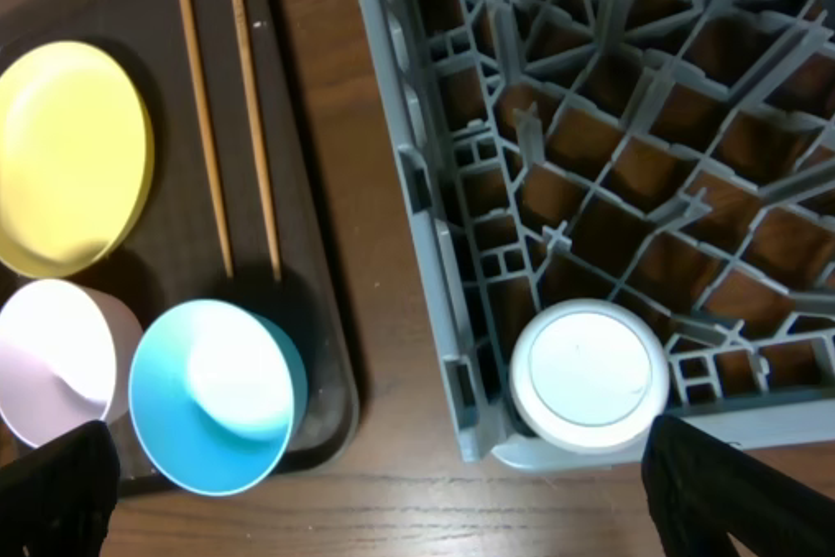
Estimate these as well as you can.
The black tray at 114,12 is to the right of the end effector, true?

no

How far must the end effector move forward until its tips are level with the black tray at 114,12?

approx. 39.1 centimetres

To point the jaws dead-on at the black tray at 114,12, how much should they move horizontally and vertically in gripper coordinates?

left: 20.4 centimetres; up: 8.3 centimetres

